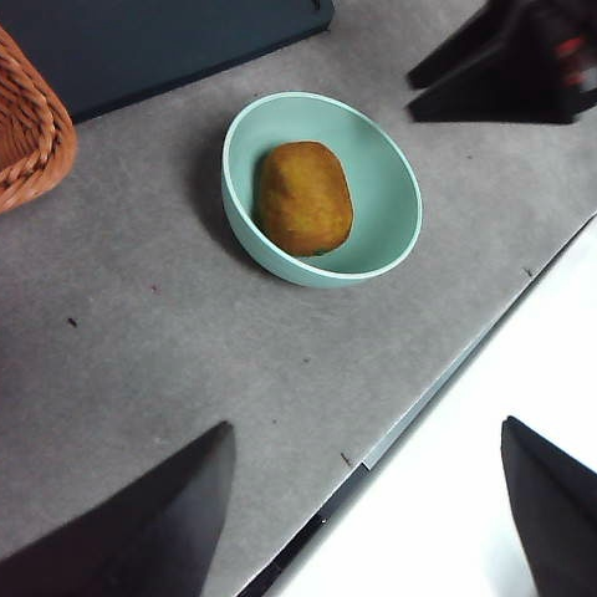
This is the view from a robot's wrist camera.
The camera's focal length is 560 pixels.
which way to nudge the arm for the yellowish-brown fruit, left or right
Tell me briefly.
The yellowish-brown fruit is positioned to the gripper's left.

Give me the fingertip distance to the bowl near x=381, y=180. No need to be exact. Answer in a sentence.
Right now, the bowl is 0.26 m from the gripper tips.

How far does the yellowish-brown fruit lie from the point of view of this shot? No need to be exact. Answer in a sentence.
The camera's distance to the yellowish-brown fruit comes out to 0.31 m.

